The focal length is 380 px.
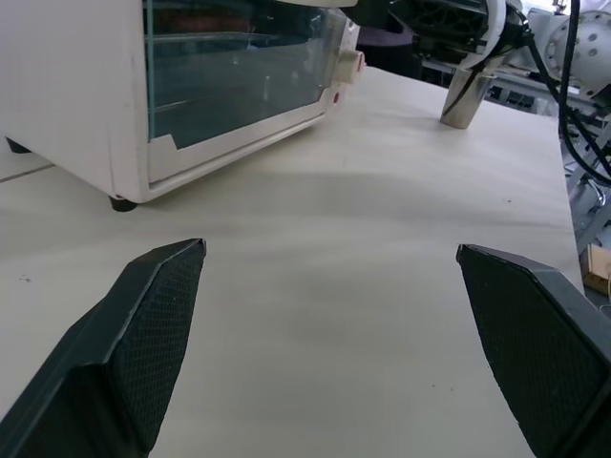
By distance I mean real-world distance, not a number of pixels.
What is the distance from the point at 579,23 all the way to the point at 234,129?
0.941 ft

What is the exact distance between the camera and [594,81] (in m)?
0.303

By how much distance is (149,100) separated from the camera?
21.4 cm

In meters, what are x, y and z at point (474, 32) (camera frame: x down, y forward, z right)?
(-0.148, 0.277, 0.126)

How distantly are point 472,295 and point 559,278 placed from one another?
2.4cm

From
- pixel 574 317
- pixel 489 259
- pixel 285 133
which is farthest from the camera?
pixel 285 133

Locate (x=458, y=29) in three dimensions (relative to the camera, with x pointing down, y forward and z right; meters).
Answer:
(-0.151, 0.277, 0.114)

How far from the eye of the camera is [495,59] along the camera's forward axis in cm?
32.3

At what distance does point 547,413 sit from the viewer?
6.5 centimetres

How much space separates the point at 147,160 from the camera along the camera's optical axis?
0.231 metres

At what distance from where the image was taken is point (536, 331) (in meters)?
0.069

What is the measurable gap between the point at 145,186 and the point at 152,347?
0.188 meters

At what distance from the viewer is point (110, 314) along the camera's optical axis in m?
0.063

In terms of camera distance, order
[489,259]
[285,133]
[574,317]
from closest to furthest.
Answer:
[574,317]
[489,259]
[285,133]

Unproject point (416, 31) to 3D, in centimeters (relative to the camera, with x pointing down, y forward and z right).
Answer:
(-15.2, 28.5, 8.5)

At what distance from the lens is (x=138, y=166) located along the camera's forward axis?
225 millimetres

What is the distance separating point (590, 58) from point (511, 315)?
0.327 meters

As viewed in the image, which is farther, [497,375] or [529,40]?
[529,40]

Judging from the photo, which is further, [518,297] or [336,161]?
[336,161]

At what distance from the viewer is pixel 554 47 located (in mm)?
308

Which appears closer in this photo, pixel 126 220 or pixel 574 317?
pixel 574 317

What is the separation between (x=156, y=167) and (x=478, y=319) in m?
0.212
